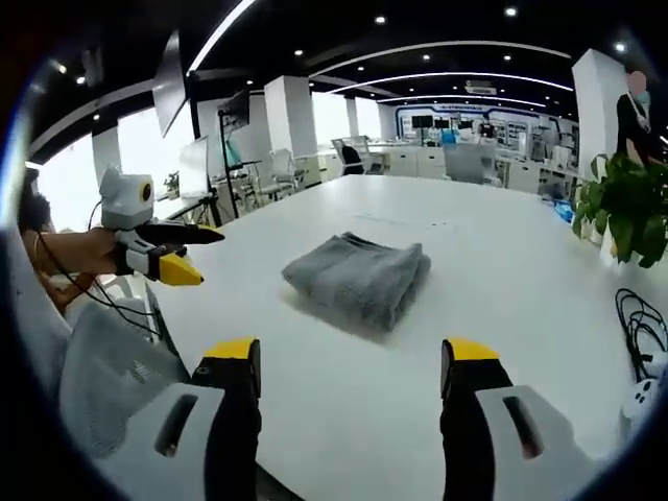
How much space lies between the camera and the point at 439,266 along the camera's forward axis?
381 mm

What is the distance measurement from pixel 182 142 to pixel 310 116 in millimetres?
4238

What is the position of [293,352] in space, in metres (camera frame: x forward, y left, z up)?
(0.254, 0.066, -0.140)

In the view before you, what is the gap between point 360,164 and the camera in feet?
8.58

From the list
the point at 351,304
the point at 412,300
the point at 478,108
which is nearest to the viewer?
the point at 351,304

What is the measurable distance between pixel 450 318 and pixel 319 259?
227 mm

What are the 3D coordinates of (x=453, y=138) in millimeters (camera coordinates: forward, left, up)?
(2869, -1698, 1646)

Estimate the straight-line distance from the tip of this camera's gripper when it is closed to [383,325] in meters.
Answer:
0.15

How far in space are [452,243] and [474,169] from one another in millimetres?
2122

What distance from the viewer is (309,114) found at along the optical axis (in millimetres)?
4300

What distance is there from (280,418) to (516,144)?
6933mm

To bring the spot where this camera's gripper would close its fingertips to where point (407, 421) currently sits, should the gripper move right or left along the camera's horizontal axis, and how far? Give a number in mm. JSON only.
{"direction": "right", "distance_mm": 50}

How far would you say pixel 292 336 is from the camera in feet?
0.91

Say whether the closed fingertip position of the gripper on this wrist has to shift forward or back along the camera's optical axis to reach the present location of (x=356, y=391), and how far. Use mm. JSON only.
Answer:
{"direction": "forward", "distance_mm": 70}

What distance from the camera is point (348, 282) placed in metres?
0.30

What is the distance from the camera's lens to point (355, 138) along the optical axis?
2.85 m

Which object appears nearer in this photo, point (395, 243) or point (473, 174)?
point (395, 243)

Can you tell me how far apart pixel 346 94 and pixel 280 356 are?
7.09 meters

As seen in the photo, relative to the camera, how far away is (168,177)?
235.8cm

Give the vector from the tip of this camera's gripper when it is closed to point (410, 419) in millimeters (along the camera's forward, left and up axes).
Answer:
(31, -54, -118)

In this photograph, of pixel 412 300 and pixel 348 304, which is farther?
pixel 412 300

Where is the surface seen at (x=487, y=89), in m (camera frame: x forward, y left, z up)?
(3.978, -3.947, 4.260)

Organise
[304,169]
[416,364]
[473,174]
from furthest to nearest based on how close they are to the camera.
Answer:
[304,169] > [473,174] > [416,364]

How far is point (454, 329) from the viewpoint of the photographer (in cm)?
25.2

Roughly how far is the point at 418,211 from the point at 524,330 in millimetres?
481

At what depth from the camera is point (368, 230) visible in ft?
1.84

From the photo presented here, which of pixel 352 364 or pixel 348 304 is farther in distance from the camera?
pixel 348 304
